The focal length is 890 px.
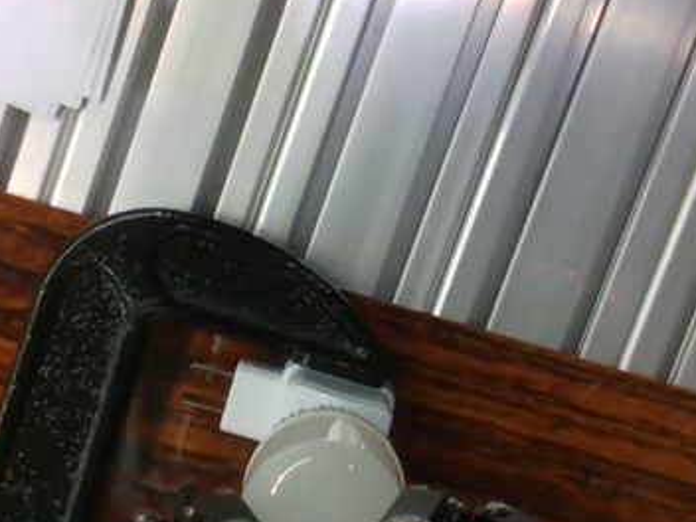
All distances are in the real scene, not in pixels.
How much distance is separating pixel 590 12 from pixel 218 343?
0.645 feet

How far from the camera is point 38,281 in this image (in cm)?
35.4

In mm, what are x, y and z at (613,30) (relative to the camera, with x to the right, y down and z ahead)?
(105, -91, 354)

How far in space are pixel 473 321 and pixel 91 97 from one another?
0.576ft

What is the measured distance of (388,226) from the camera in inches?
14.10

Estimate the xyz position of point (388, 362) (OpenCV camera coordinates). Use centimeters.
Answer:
(1.6, 4.1, 36.1)

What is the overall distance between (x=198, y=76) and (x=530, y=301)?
0.16 metres

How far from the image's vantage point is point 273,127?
35.3cm

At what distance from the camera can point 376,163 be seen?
0.36 metres

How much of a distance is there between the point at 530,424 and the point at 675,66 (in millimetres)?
154

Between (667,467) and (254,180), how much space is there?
0.20 metres

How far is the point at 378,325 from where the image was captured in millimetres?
360

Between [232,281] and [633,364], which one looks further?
[633,364]

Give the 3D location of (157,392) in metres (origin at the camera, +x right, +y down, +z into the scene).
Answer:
(-0.077, 0.053, 0.359)

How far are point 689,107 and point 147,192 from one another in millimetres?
218

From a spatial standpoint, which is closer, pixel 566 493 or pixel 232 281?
pixel 232 281

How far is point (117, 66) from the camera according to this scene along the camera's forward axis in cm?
34.8

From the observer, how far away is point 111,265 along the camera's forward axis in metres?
0.34

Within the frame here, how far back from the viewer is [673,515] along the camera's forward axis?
1.218 feet

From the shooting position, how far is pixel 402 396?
363mm
